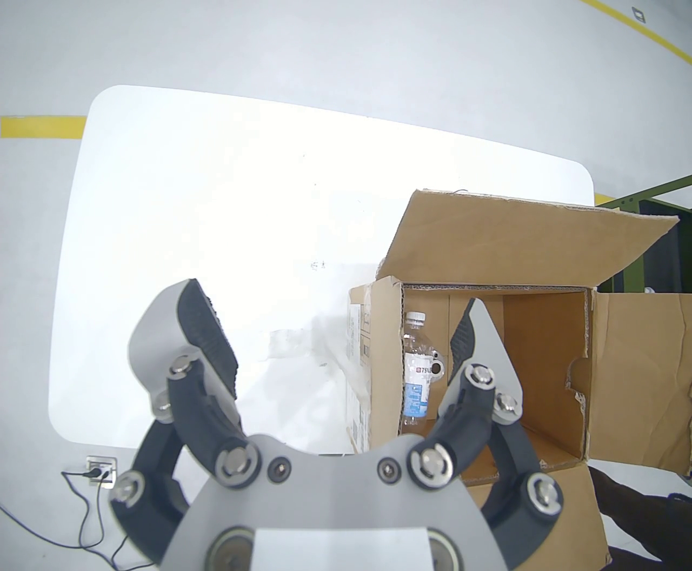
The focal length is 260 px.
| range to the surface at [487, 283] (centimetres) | 30.3 |
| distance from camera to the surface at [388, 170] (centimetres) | 46.5 |
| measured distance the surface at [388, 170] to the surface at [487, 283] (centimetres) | 27.7 |
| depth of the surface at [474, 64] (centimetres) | 118.2 |
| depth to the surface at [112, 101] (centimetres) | 39.6 |
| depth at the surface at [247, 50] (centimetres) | 102.1 |
